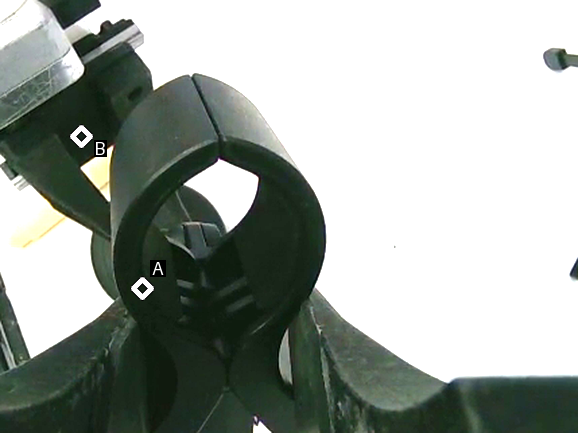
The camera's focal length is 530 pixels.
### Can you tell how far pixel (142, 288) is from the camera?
Around 109 millimetres.

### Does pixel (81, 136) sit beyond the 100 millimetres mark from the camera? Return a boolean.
True

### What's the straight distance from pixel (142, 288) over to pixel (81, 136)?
Around 144 millimetres.

